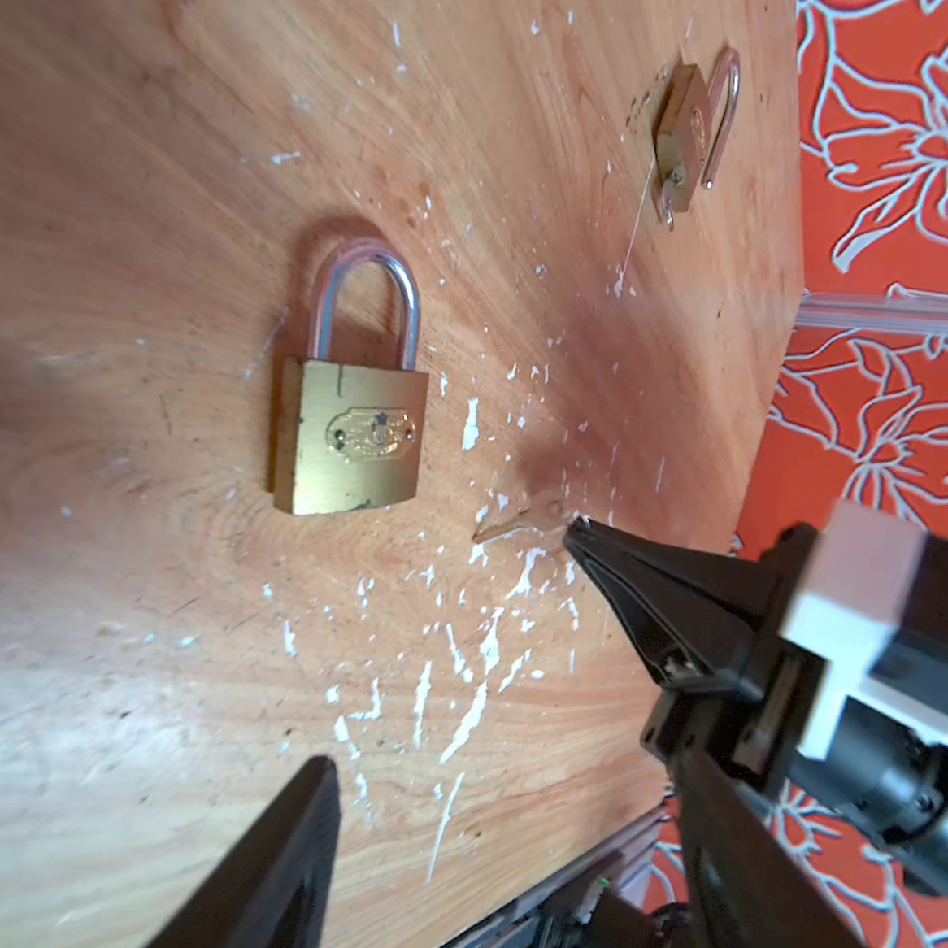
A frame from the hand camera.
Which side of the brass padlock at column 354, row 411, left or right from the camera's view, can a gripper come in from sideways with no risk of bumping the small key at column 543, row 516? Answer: left
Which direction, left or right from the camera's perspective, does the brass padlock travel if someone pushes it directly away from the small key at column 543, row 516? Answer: left
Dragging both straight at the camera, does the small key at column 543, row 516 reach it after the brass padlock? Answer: yes
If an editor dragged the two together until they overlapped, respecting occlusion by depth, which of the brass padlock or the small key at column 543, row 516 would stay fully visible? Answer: the brass padlock
